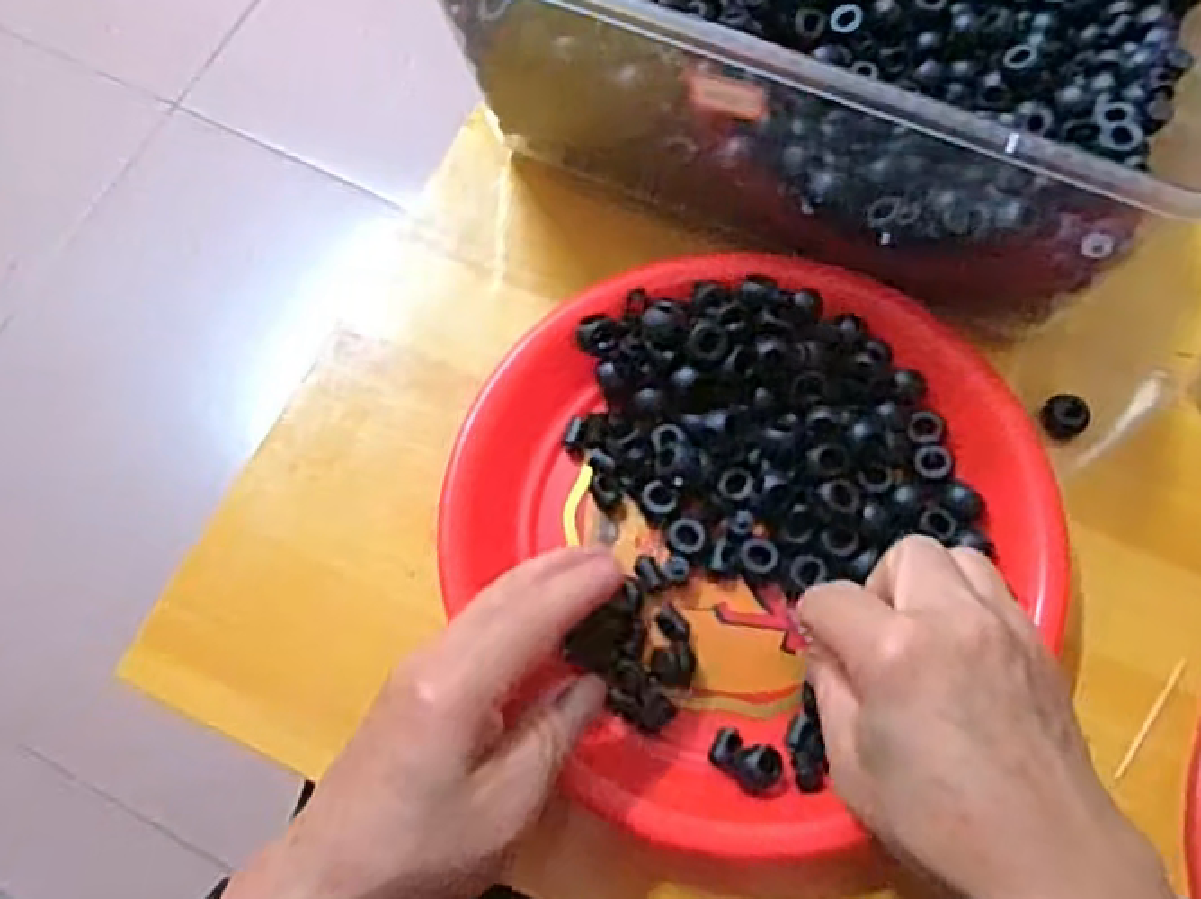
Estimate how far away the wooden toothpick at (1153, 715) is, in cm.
39.1
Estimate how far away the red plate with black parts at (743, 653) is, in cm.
40.8
